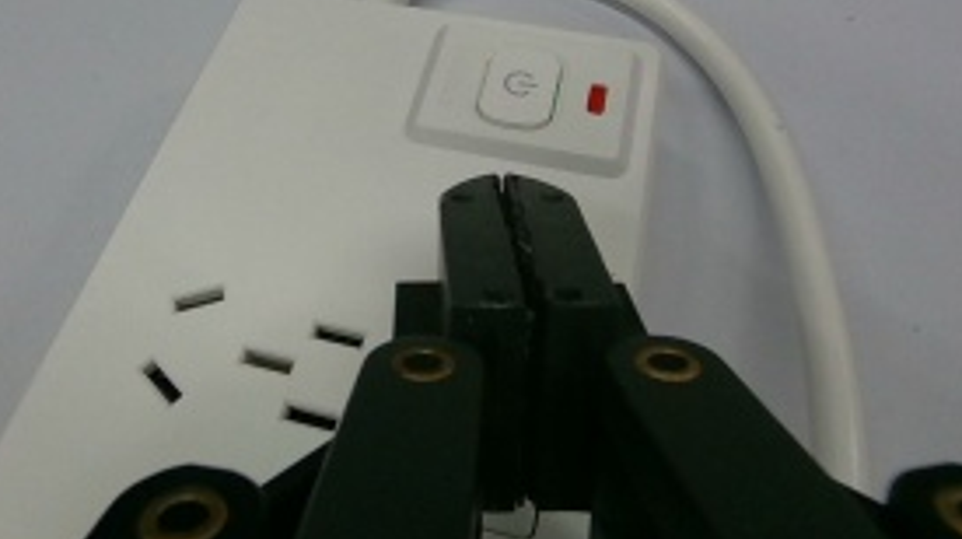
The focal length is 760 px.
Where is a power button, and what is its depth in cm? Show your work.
Pixel: (519, 89)
Endpoints: (484, 81), (553, 94)
Size in pixels = sqrt((553 - 484)^2 + (94 - 81)^2) = 70 px
Real size: about 1.2 cm
Depth = focal length * real size / size in pixels = 760 * 1.2 / 70 = 13.0 cm
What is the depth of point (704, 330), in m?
0.137
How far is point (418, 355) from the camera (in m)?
0.074
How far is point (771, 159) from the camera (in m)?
0.147
